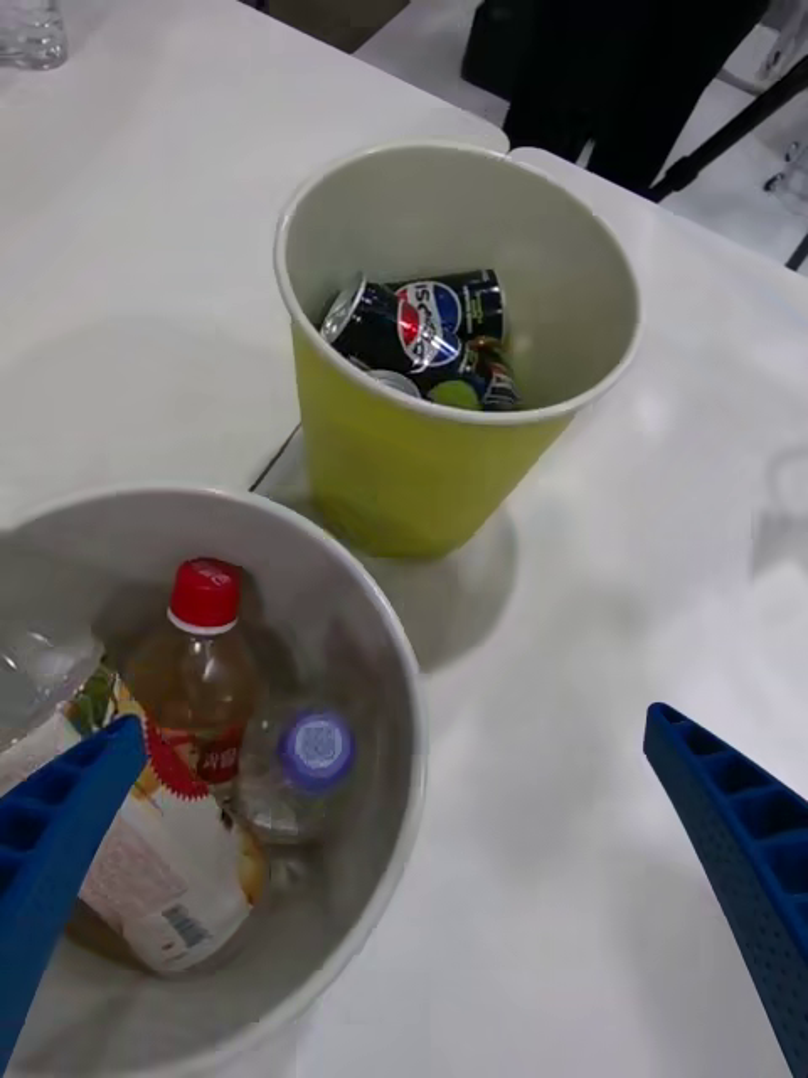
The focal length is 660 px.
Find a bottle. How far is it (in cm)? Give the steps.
Position in the image: (201, 679)
Opposite edges: (134, 654), (258, 692)
Size in pixels = sqrt((258 - 134)^2 + (692 - 654)^2) = 130 px
True size: about 6.3 cm
Depth = focal length * true size / size in pixels = 660 * 6.3 / 130 = 32.0 cm
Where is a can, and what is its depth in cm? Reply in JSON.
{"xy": [470, 305], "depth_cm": 44.1}
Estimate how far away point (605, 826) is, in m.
0.465
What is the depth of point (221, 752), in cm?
31.9
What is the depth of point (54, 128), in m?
0.679
